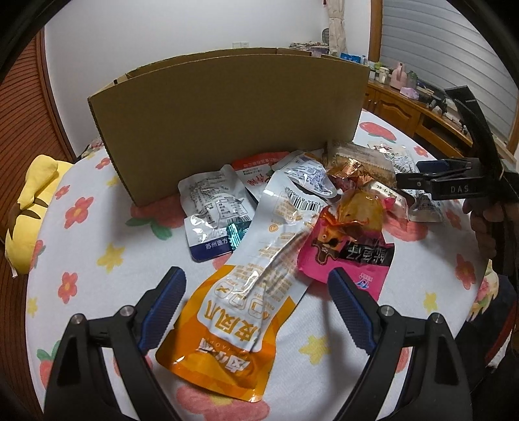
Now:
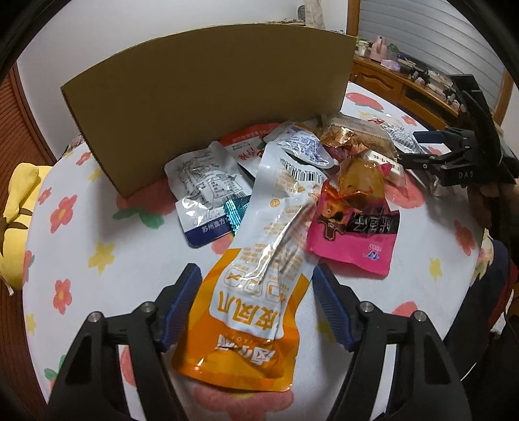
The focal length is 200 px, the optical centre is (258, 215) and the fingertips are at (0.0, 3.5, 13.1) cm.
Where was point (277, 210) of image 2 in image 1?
[274, 235]
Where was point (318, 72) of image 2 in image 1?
[331, 102]
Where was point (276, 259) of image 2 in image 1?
[264, 280]
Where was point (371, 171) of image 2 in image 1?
[371, 203]
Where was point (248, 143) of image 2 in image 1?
[258, 169]
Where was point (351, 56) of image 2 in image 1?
[364, 85]
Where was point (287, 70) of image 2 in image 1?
[299, 101]
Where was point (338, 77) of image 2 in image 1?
[349, 106]
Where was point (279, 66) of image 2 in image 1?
[292, 96]
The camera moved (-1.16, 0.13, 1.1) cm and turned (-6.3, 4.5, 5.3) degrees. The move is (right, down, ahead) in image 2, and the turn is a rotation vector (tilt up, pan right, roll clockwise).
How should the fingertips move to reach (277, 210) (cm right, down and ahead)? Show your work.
In image 1: (274, 235)
Lens distortion: small
Without the rotation = (274, 235) rotated by (6.3, -4.5, -5.3) degrees = (259, 212)
Disparity in x = 259 − 277 = -18 px
Pixels from centre = 259 − 258 = 1 px
Depth = (focal length × move right − pixels from centre × move ahead) / disparity = (200 × (-1.16) − 1 × 1.1) / (-18) = (-232 − 1.1) / (-18) = -233.1 / (-18) = 12.9 cm
Right of the camera = (x − centre x) × depth / focal length = (277 − 258) × 12.9 / 200 = 1.2 cm
Down from the camera = (y − centre y) × depth / focal length = (210 − 215) × 12.9 / 200 = -0.3 cm
Offset = (right, down, depth) − fingertips = (1.2, -0.3, 12.9) − (0.0, 3.5, 13.1) = (1.2, -3.8, -0.2) cm
Is that point where the fingertips would close? no
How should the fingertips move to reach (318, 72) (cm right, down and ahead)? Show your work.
In image 1: (331, 102)
Lens distortion: too large to triangulate
Estimated depth ≈ 17.1 cm
Right of the camera ≈ 6.6 cm
Down from the camera ≈ -15.8 cm
Offset = (right, down, depth) − fingertips = (6.6, -15.8, 17.1) − (0.0, 3.5, 13.1) = (6.6, -19.3, 4.0) cm
Is that point where the fingertips would close? no
